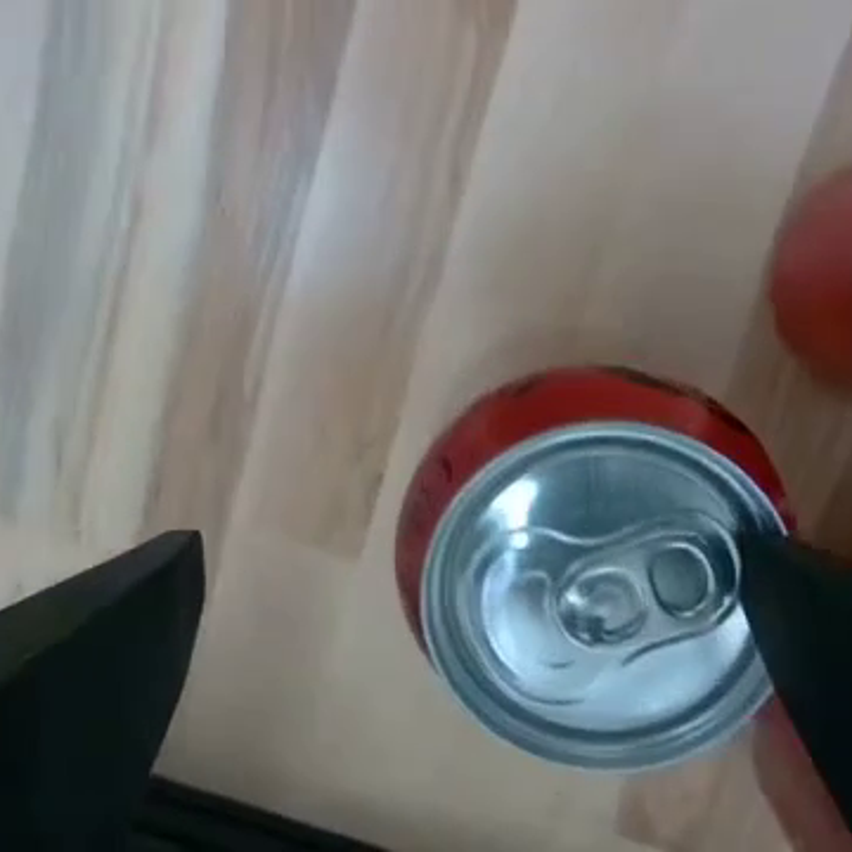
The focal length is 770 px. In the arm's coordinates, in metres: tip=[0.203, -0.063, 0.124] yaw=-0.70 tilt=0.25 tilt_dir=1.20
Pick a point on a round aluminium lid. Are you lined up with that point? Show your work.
Round aluminium lid: at (599, 590)
Spot straight below the gripper: (472, 545)
Gap right in the picture: about 0.020 m
Gap up in the picture: about -0.007 m
Picture right, in the arm's axes = (cos(yaw), sin(yaw)) = (cos(-0.70), sin(-0.70)) = (0.765, -0.644)
Picture up, in the arm's axes = (-sin(yaw), cos(yaw)) = (0.644, 0.765)
Move = gap right * picture right + gap up * picture up = 0.020 * (0.765, -0.644) + (-0.007) * (0.644, 0.765) = (0.011, -0.018) m
Goal = tip + move = (0.203, -0.063) + (0.011, -0.018) = (0.214, -0.081) m
Distance to move = sqrt(0.011^2 + (-0.018)^2) = 0.021 m
Lined up (within 0.02 m)? 0.021 >= 0.02, so no
